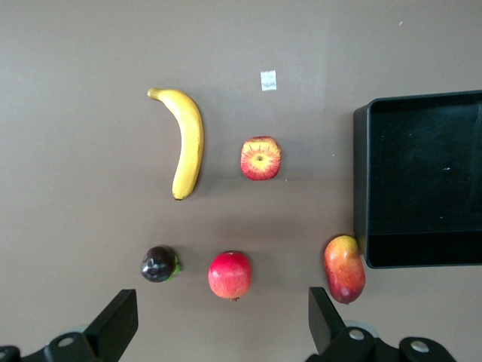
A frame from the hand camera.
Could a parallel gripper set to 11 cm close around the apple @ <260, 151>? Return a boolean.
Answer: true
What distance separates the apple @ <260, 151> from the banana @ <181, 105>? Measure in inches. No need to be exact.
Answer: 6 in
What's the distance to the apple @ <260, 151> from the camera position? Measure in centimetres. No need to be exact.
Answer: 44 cm
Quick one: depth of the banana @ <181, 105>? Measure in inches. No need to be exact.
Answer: 18 in
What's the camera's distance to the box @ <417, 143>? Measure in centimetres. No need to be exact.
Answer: 48 cm
